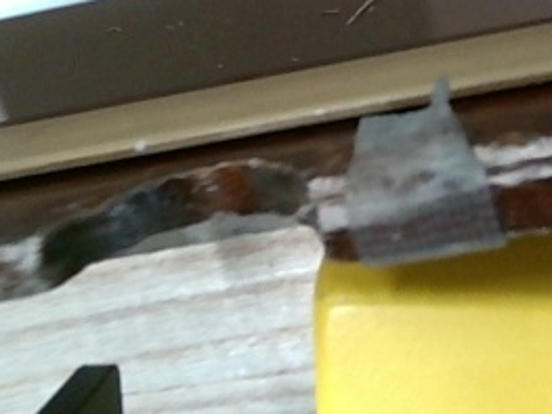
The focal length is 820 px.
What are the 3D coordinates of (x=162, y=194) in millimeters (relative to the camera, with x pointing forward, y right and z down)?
(132, -17, -2)

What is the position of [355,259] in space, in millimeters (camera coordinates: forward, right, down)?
(116, 11, 7)

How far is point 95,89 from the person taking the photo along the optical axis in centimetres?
31.9

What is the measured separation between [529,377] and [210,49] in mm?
199

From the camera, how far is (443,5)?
0.277 metres

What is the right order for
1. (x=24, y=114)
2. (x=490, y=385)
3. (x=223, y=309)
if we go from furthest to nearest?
(x=24, y=114), (x=223, y=309), (x=490, y=385)

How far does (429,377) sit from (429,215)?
0.133 feet

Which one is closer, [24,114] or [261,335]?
[261,335]

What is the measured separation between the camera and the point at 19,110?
32.9 centimetres

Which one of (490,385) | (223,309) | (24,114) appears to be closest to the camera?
(490,385)

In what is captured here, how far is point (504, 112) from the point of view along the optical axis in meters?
0.119

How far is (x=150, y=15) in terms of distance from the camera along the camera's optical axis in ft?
0.988

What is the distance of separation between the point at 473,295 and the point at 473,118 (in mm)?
30

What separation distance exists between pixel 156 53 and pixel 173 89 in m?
0.015

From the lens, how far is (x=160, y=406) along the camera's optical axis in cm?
22.1

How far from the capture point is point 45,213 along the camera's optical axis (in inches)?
5.24

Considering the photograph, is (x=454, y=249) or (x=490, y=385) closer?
(x=454, y=249)

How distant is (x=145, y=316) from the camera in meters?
0.210

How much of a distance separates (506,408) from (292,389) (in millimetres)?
81

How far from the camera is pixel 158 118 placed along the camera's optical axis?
0.497 feet

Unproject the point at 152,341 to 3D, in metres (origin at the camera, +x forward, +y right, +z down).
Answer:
(0.213, -0.029, 0.032)

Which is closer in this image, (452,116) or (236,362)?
(452,116)

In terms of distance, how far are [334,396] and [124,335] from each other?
8.3cm
